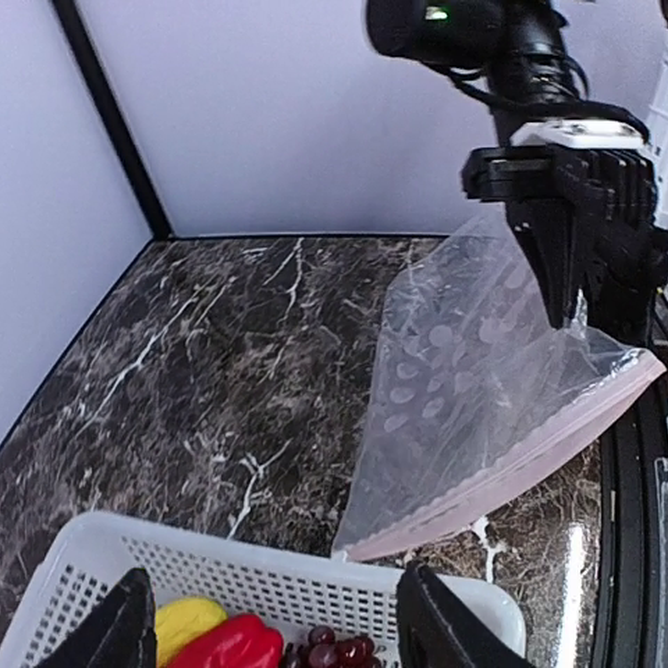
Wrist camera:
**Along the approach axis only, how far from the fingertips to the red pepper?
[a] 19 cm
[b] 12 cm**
b

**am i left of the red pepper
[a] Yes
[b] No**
b

